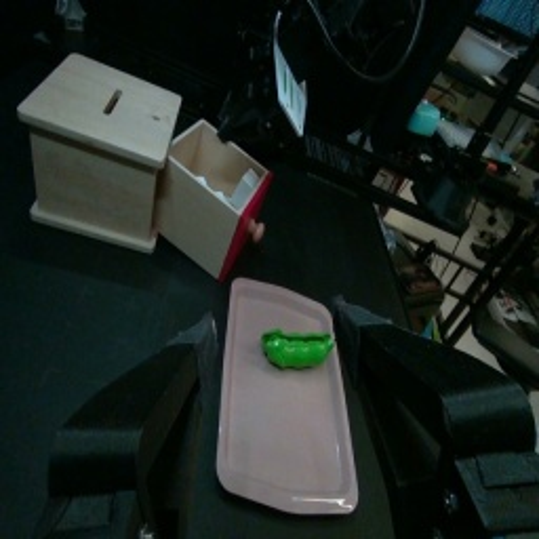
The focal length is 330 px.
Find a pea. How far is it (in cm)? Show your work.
Pixel: (297, 348)
Edges: (264, 350), (331, 350)
Span in the image = 331 - 264 = 67 px
Real span ~ 8.5 cm
Distance = focal length * real span / span in the image = 330 * 8.5 / 67 = 41.9 cm
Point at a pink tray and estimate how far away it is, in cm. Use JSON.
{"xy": [285, 453], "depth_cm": 34.7}
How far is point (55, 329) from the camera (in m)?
0.34
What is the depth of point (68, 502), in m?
0.07
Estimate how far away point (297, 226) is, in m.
0.59
